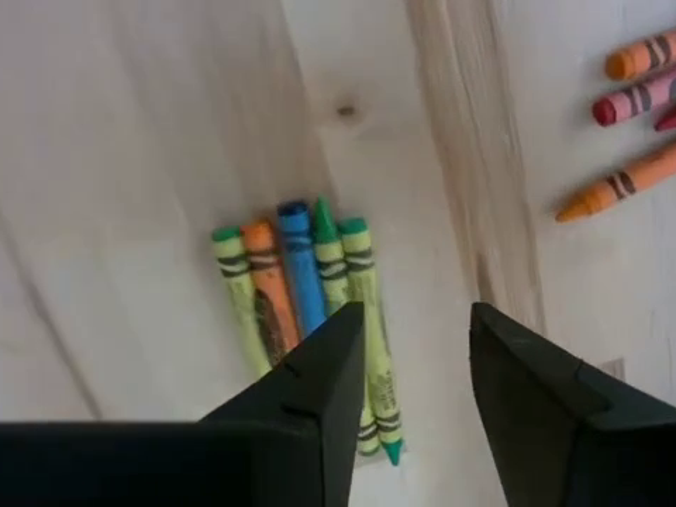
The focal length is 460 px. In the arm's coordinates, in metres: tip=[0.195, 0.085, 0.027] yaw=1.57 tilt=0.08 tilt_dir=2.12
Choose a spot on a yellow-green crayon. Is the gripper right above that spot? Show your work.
Yellow-green crayon: pixel (352, 227)
Where the gripper would land: (407, 268)
Error right in the picture: about -0.017 m
Error up in the picture: about 0.015 m
Picture right, in the arm's axes = (cos(yaw), sin(yaw)) = (cos(1.57), sin(1.57)) = (0.001, 1.000)
Picture up, in the arm's axes = (-sin(yaw), cos(yaw)) = (-1.000, 0.001)
Move = error right * picture right + error up * picture up = -0.017 * (0.001, 1.000) + 0.015 * (-1.000, 0.001) = (-0.015, -0.017) m
Target = tip + move = (0.195, 0.085) + (-0.015, -0.017) = (0.180, 0.068) m
Length of the move = sqrt((-0.015)^2 + (-0.017)^2) = 0.023 m
Lined up (within 0.02 m)? 0.023 >= 0.02, so no
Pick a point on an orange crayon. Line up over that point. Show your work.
Orange crayon: pixel (662, 164)
Where the gripper would land: (407, 268)
Error right in the picture: about 0.079 m
Error up in the picture: about 0.034 m
Picture right, in the arm's axes = (cos(yaw), sin(yaw)) = (cos(1.57), sin(1.57)) = (0.001, 1.000)
Picture up, in the arm's axes = (-sin(yaw), cos(yaw)) = (-1.000, 0.001)
Move = error right * picture right + error up * picture up = 0.079 * (0.001, 1.000) + 0.034 * (-1.000, 0.001) = (-0.034, 0.079) m
Target = tip + move = (0.195, 0.085) + (-0.034, 0.079) = (0.161, 0.164) m
Length of the move = sqrt((-0.034)^2 + 0.079^2) = 0.086 m
Lined up already (within 0.02 m)? 0.086 >= 0.02, so no
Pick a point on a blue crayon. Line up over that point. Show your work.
Blue crayon: pixel (293, 213)
Where the gripper would land: (407, 268)
Error right in the picture: about -0.034 m
Error up in the picture: about 0.021 m
Picture right, in the arm's axes = (cos(yaw), sin(yaw)) = (cos(1.57), sin(1.57)) = (0.001, 1.000)
Picture up, in the arm's axes = (-sin(yaw), cos(yaw)) = (-1.000, 0.001)
Move = error right * picture right + error up * picture up = -0.034 * (0.001, 1.000) + 0.021 * (-1.000, 0.001) = (-0.021, -0.034) m
Target = tip + move = (0.195, 0.085) + (-0.021, -0.034) = (0.174, 0.051) m
Length of the move = sqrt((-0.021)^2 + (-0.034)^2) = 0.040 m
Lined up already (within 0.02 m)? 0.040 >= 0.02, so no
